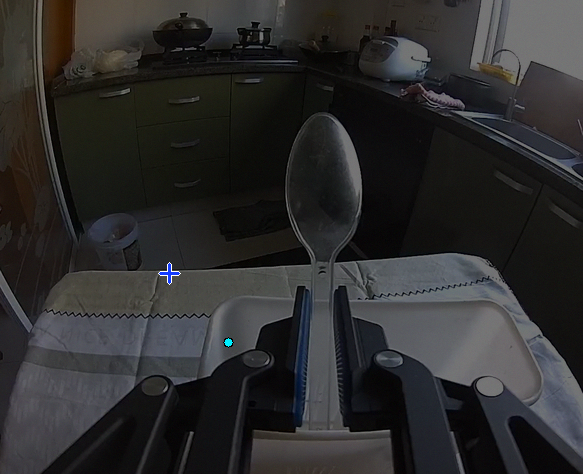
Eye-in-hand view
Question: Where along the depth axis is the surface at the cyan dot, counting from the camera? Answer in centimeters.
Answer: 13.0

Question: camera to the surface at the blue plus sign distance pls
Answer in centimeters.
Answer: 37.0

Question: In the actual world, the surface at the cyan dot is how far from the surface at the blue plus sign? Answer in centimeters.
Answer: 26.8

